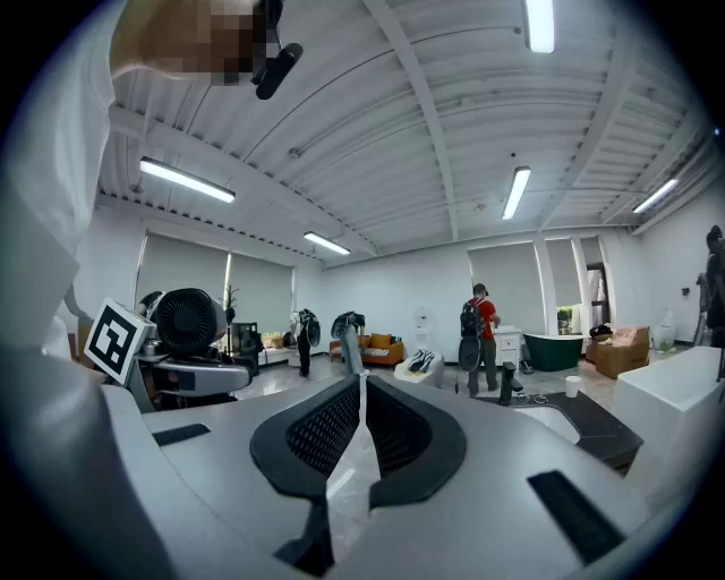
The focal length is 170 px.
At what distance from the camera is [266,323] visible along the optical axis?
11.766 ft

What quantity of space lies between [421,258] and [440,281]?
26.07 inches

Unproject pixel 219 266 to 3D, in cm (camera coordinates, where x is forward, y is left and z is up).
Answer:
(279.7, 291.1, 48.8)

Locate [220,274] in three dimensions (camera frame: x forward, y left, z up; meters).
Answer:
(2.819, 2.891, 0.330)

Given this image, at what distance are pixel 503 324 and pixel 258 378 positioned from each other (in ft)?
15.478

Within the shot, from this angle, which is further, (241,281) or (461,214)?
(241,281)

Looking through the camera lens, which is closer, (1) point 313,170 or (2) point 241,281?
(1) point 313,170

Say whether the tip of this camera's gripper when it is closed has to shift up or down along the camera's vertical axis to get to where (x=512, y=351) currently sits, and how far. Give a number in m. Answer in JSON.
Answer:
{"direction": "down", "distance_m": 1.007}

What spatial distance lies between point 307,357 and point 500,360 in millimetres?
3567

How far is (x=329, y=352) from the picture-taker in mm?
4442

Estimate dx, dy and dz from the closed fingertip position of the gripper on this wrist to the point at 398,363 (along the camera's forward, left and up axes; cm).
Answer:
(339.0, -72.6, -150.2)

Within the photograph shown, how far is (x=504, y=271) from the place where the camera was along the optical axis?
2.938 m

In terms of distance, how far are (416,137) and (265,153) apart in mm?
1543

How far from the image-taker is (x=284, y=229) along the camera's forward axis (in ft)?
9.899

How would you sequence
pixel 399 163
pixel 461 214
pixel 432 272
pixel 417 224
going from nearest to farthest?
pixel 399 163 < pixel 461 214 < pixel 417 224 < pixel 432 272

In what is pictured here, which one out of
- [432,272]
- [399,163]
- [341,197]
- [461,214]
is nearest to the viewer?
[399,163]

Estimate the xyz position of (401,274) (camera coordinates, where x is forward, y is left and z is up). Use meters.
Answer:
(3.923, -0.857, 0.384)

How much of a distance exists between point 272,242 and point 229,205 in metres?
1.517

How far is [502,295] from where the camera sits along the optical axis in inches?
114.89

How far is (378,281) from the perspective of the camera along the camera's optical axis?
13.675 ft

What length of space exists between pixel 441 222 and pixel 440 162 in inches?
64.02

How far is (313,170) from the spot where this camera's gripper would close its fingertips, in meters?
2.240

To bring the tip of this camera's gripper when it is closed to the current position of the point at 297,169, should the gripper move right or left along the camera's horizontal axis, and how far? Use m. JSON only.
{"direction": "left", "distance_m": 0.771}

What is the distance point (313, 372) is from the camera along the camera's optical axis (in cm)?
315.6

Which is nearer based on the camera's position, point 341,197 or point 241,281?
point 341,197

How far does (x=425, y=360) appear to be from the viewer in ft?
8.277

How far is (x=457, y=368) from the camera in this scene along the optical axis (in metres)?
2.932
